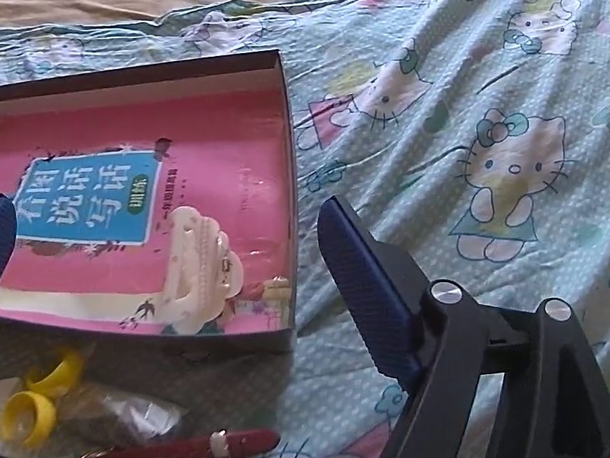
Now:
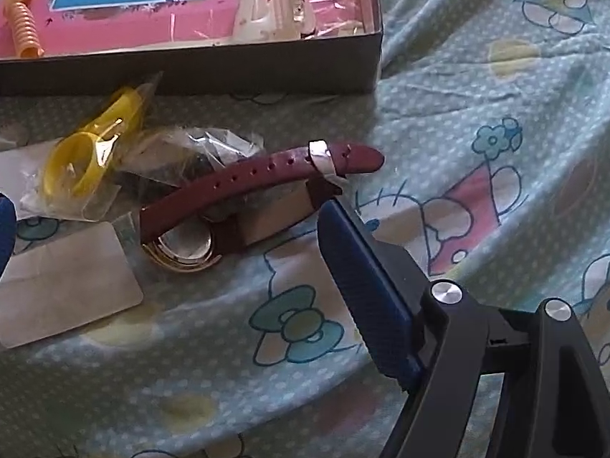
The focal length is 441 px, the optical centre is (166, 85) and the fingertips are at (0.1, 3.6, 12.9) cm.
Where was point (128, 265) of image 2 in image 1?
out of view
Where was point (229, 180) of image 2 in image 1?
out of view
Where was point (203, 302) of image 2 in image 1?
out of view
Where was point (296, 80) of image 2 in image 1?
[216, 350]
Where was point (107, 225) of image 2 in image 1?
out of view
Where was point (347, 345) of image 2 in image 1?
out of view
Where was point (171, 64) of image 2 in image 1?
[103, 338]
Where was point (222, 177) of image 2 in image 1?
[140, 455]
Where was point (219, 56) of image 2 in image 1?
[143, 338]
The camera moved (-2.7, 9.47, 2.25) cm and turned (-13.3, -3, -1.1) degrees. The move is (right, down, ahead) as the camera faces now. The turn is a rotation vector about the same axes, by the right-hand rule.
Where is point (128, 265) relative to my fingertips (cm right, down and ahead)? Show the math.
Match in image 1: out of view, so can't triangulate
Depth ≈ 17.9 cm
Right of the camera ≈ -1.6 cm
Down from the camera ≈ 7.7 cm
From the fingertips = (right, down, depth) - fingertips = (-1.6, 7.7, 17.9) - (0.1, 3.6, 12.9) = (-1.7, 4.1, 5.0) cm
Between the fingers? no
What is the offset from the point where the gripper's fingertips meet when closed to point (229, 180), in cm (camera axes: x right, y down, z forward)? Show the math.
Match in image 1: out of view, so can't triangulate
Depth ≈ 15.6 cm
Right of the camera = (x - centre x) × depth / focal length = (229 - 166) × 15.6 / 441 = 2.2 cm
Down from the camera = (y - centre y) × depth / focal length = (180 - 85) × 15.6 / 441 = 3.4 cm
From the fingertips = (right, down, depth) - fingertips = (2.2, 3.4, 15.6) - (0.1, 3.6, 12.9) = (2.1, -0.2, 2.7) cm
Between the fingers? no
